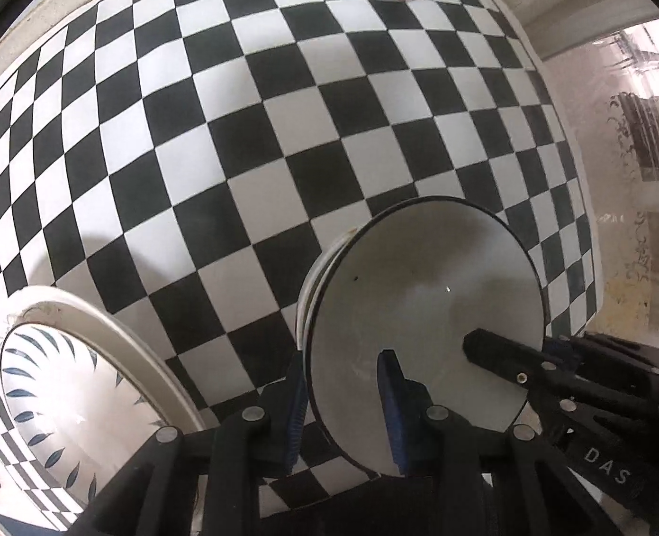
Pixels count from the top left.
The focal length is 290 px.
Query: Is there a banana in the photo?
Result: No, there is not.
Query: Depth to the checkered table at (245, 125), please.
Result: I'd say 6.6 in.
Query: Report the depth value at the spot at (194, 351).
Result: Maybe 6.9 in.
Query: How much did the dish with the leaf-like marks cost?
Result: The price of that dish cannot be determined from the photo.
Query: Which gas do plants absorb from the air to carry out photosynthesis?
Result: Plants absorb carbon dioxide from the air to carry out photosynthesis.
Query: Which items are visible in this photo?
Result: Dishes, a checkered surface and black gripper parts.
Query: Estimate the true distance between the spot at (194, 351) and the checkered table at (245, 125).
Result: roughly 6.0 in
